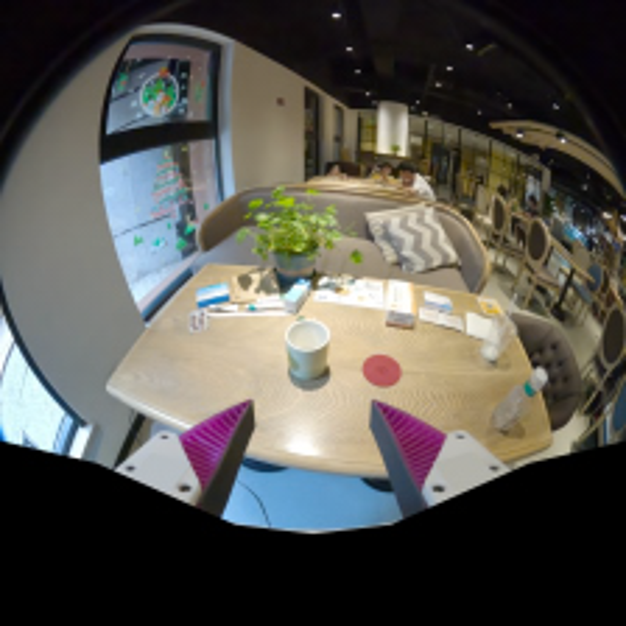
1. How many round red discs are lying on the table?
One
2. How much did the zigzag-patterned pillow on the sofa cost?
I can't tell the pillow's price from the photo.
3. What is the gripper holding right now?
Nothing
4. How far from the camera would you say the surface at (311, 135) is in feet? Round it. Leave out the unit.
12
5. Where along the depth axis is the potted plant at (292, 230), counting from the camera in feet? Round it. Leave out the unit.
2
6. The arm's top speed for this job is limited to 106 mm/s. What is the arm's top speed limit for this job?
106 mm/s
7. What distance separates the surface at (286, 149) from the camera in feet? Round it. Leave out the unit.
8
